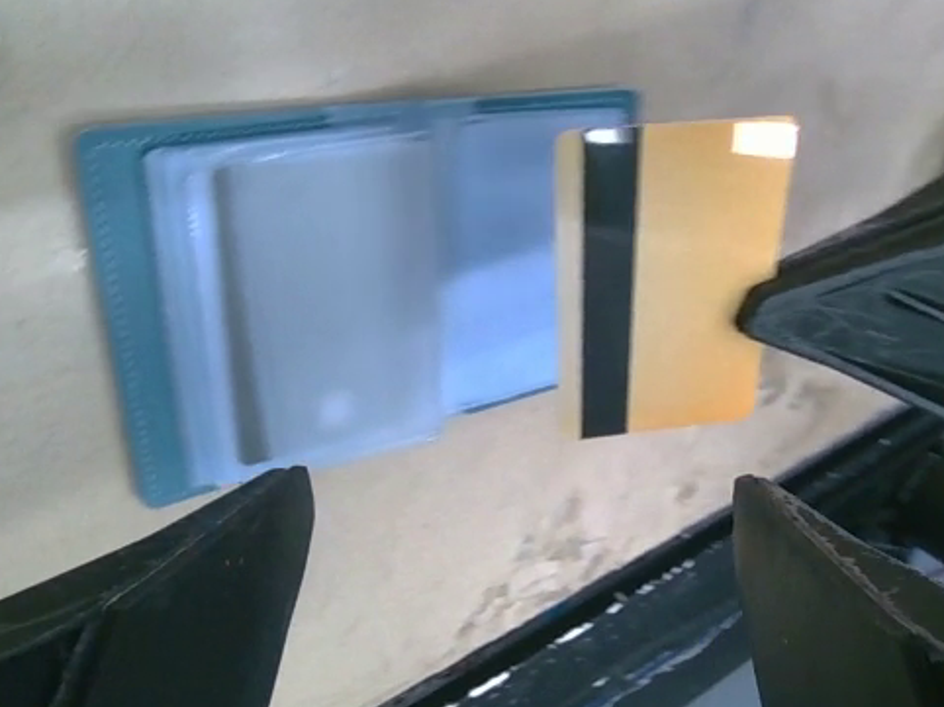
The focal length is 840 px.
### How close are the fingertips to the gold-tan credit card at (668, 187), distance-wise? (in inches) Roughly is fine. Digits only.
3

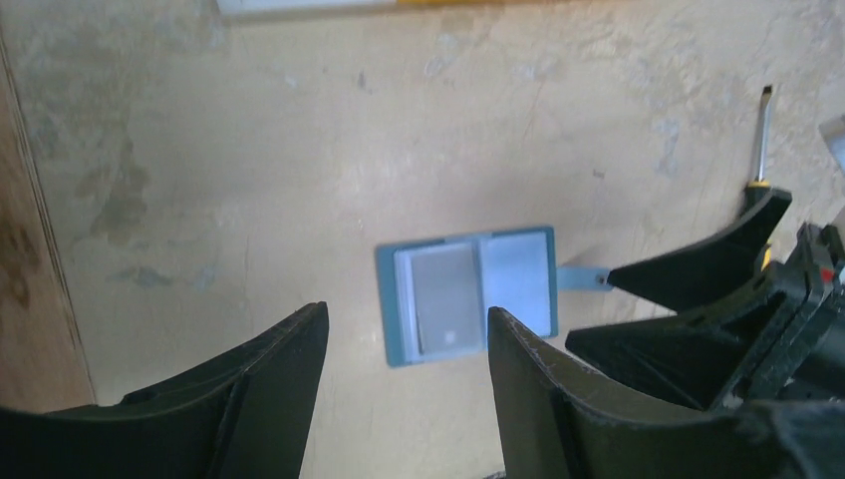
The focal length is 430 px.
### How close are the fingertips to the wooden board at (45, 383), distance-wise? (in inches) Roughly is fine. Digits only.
12

